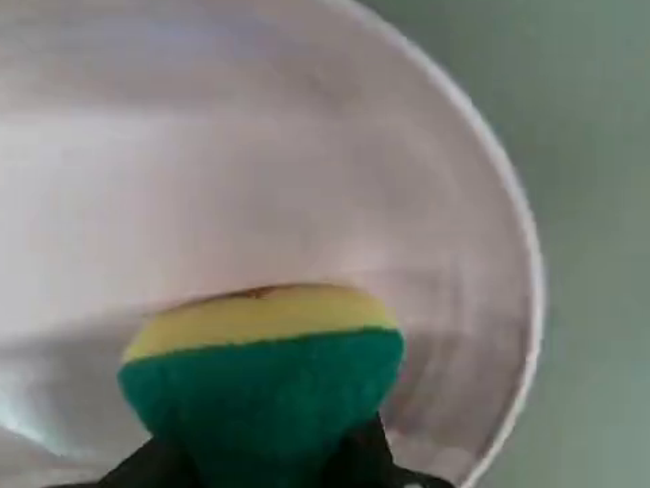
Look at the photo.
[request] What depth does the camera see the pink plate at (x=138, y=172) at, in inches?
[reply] From the lens, the pink plate at (x=138, y=172) is about 5 inches away.
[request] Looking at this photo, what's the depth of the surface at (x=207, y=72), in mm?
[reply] The z-distance from the camera to the surface at (x=207, y=72) is 116 millimeters.
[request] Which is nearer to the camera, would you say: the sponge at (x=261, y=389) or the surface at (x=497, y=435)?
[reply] Between the sponge at (x=261, y=389) and the surface at (x=497, y=435), the one closer to the camera is the sponge at (x=261, y=389).
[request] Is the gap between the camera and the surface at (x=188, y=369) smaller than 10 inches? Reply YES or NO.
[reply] YES
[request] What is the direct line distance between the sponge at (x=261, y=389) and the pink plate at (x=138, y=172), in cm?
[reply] The actual distance between the sponge at (x=261, y=389) and the pink plate at (x=138, y=172) is close to 6 centimeters.
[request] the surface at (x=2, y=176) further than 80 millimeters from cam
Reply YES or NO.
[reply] YES
